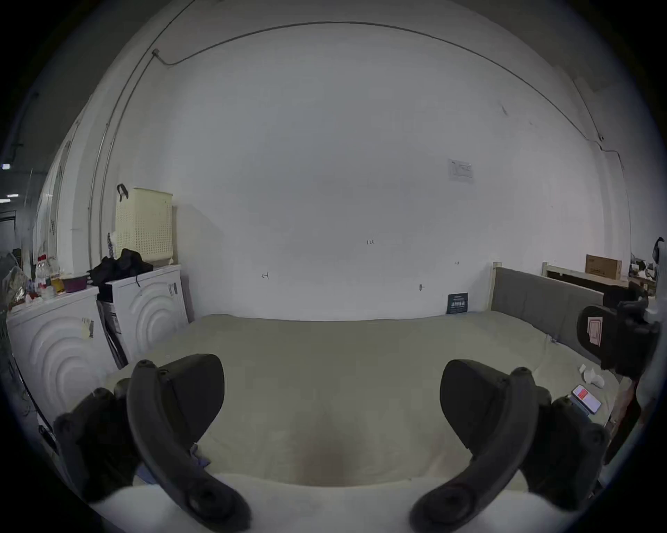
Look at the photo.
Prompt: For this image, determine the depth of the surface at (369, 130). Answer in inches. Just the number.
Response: 40.8

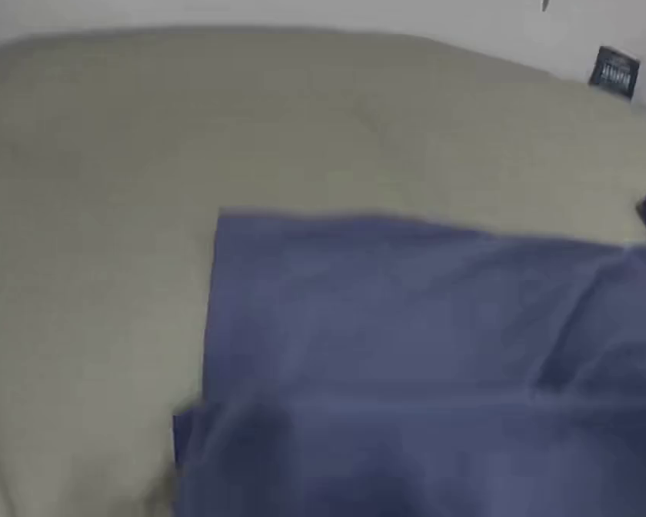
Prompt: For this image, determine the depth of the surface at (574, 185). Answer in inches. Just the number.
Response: 14.6

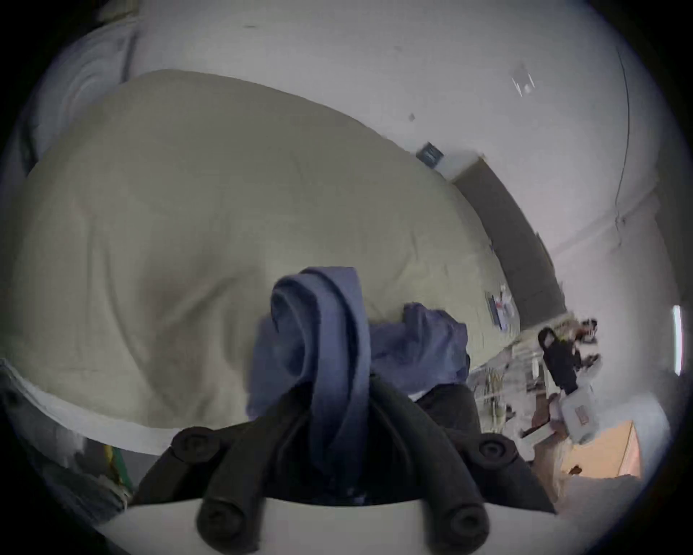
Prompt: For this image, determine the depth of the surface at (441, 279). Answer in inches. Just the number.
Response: 22.4

